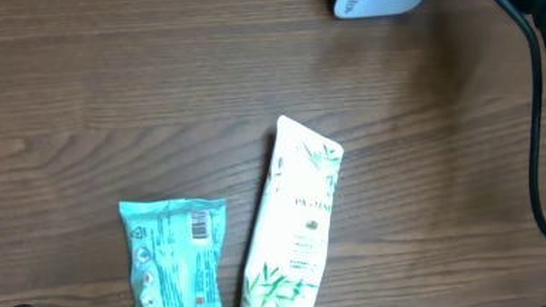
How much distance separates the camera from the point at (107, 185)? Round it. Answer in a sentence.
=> From the look of it, the point at (107, 185) is 15in from the camera.
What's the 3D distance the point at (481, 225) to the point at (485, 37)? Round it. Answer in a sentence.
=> The straight-line distance between the point at (481, 225) and the point at (485, 37) is 8in.
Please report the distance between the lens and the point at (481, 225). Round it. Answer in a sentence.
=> The z-distance from the camera to the point at (481, 225) is 17in.
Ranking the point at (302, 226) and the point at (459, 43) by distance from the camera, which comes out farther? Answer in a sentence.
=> Looking at the point at (302, 226) and the point at (459, 43), the one further back is the point at (459, 43).
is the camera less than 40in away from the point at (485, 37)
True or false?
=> True.
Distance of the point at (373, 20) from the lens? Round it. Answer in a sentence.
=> The distance from the camera to the point at (373, 20) is 18in.
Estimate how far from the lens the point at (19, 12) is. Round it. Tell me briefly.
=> The scene depth at the point at (19, 12) is 16in.
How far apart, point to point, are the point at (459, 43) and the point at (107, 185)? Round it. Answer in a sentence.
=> Going straight from the point at (459, 43) to the point at (107, 185) covers 14in.
